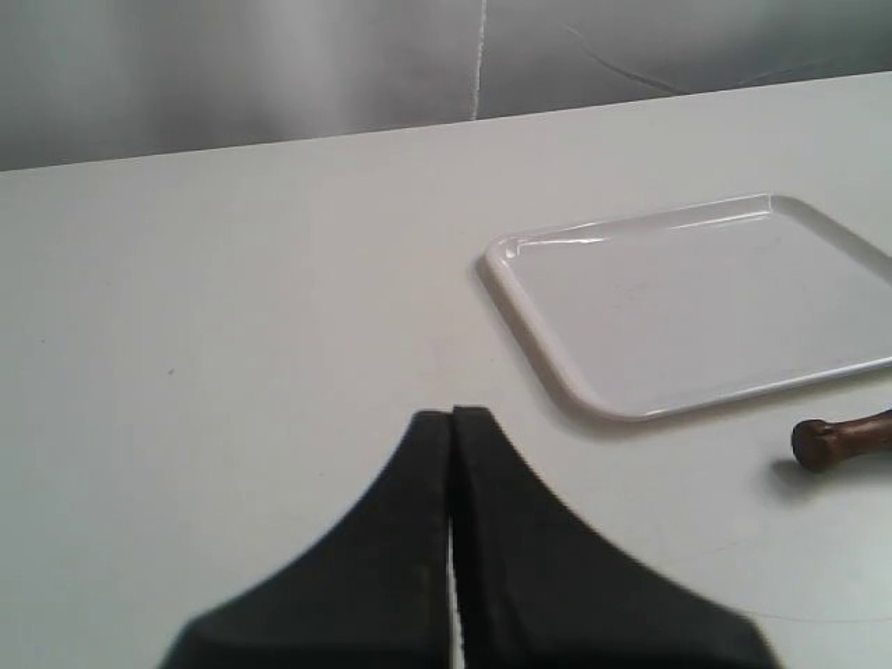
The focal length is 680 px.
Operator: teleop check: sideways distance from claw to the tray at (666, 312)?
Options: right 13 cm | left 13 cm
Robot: right 13 cm
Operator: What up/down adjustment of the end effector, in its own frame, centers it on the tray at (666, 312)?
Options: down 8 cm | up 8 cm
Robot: down 8 cm
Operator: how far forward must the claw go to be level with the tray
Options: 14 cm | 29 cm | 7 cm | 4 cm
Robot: 29 cm
